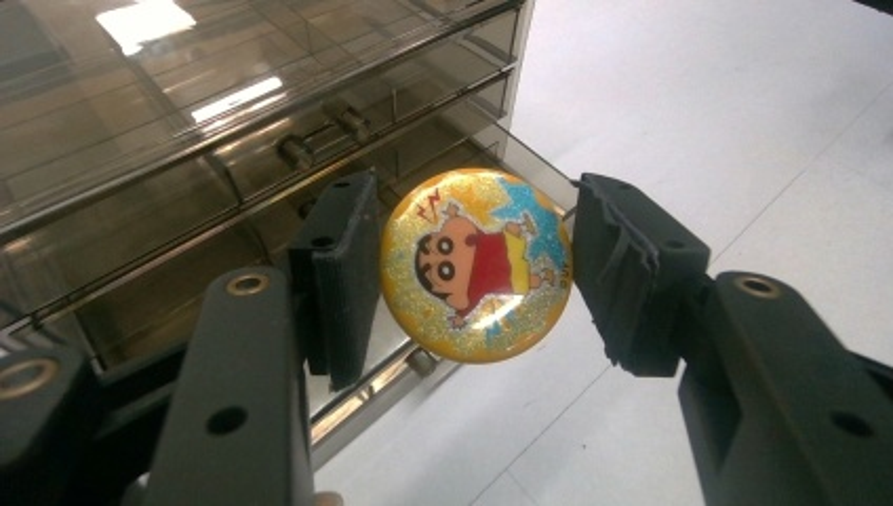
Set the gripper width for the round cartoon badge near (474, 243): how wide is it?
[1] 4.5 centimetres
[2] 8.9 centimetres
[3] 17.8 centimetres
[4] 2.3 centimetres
1
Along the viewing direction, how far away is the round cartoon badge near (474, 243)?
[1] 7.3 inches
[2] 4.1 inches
2
